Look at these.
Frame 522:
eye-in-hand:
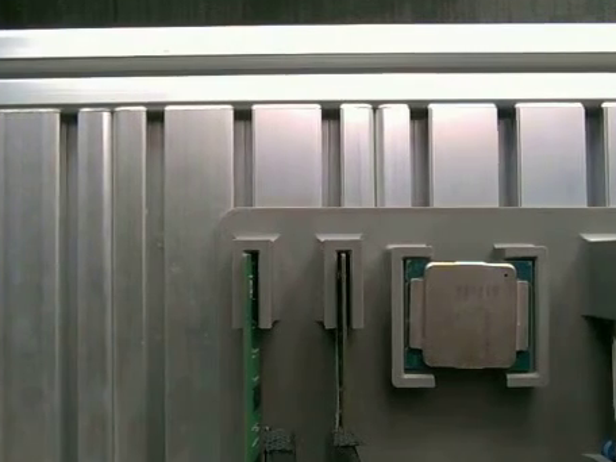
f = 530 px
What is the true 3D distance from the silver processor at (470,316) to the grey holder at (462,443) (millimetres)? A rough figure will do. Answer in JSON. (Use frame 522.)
{"result_mm": 58}
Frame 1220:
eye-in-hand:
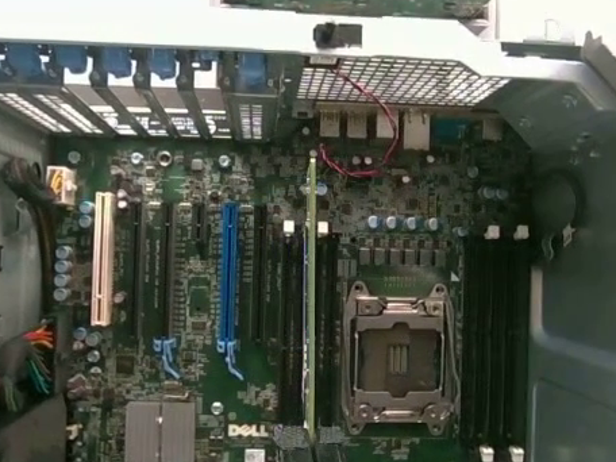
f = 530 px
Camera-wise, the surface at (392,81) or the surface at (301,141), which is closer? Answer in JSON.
{"result": "surface at (392,81)"}
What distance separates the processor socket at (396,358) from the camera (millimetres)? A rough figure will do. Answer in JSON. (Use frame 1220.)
{"result_mm": 358}
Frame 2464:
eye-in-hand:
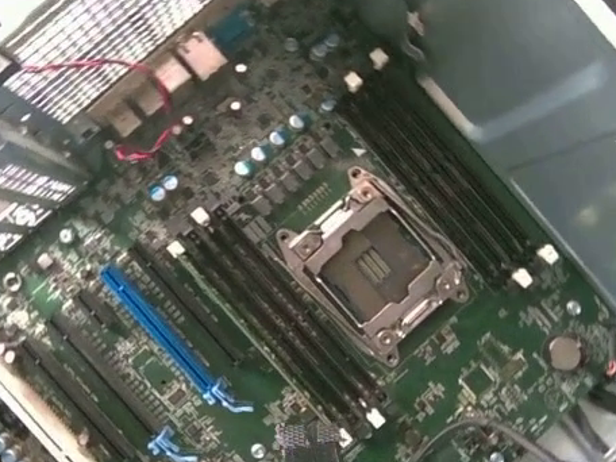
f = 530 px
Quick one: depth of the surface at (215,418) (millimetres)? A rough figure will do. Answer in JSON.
{"result_mm": 303}
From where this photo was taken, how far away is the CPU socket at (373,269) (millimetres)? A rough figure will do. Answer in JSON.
{"result_mm": 315}
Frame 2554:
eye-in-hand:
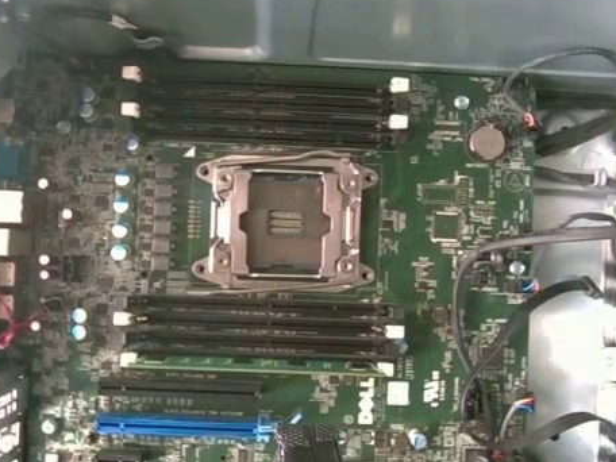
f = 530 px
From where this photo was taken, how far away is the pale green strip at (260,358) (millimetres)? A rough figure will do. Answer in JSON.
{"result_mm": 299}
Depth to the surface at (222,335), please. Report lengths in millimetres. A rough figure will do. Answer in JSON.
{"result_mm": 300}
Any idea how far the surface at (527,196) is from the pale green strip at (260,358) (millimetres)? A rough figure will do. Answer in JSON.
{"result_mm": 182}
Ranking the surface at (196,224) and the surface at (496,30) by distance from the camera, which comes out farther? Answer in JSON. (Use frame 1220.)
{"result": "surface at (496,30)"}
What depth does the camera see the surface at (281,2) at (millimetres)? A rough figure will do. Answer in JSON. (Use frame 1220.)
{"result_mm": 332}
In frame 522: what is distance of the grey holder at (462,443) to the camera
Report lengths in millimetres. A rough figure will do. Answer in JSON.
{"result_mm": 229}
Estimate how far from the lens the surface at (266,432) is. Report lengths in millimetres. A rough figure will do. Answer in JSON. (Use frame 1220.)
{"result_mm": 350}
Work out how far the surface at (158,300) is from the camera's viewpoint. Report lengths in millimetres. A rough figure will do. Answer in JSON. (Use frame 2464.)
{"result_mm": 304}
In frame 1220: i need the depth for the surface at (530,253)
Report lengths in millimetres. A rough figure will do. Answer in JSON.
{"result_mm": 370}
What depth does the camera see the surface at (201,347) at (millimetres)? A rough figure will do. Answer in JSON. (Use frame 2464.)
{"result_mm": 305}
